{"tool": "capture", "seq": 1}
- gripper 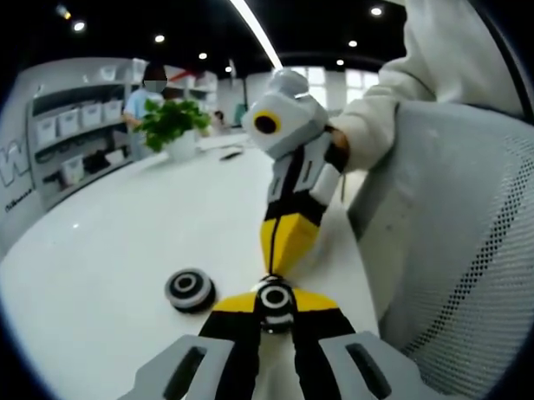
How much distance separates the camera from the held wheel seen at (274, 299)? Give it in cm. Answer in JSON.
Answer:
{"result_cm": 11.7}
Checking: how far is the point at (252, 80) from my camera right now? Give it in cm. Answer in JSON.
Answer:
{"result_cm": 437.7}
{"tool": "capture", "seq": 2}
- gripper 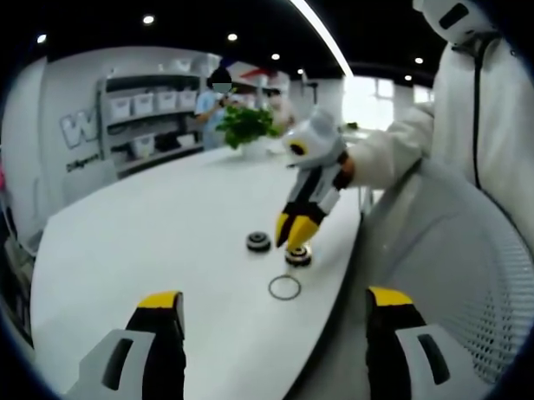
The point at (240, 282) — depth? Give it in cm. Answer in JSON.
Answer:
{"result_cm": 24.3}
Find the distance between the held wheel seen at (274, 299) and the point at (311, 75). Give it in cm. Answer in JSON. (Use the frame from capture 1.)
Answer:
{"result_cm": 541.1}
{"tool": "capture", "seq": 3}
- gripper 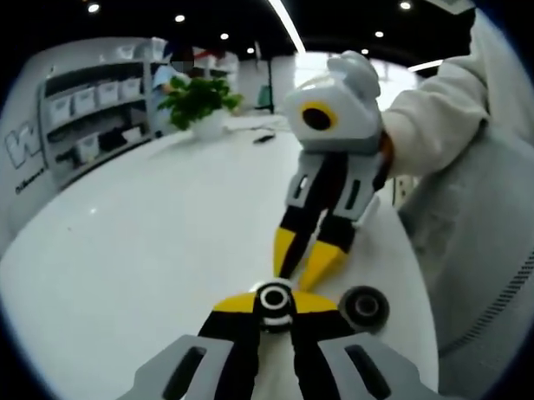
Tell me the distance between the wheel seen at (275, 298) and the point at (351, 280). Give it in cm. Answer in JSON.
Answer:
{"result_cm": 7.6}
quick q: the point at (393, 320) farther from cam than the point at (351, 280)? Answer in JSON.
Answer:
{"result": false}
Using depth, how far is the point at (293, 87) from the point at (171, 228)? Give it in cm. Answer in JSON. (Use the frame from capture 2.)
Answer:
{"result_cm": 542.8}
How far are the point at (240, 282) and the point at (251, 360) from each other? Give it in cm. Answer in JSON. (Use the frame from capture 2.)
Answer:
{"result_cm": 11.9}
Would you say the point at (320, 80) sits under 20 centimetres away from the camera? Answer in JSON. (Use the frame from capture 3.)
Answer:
{"result": true}
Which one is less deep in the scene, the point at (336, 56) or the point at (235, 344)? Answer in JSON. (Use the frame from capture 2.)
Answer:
{"result": "point at (235, 344)"}
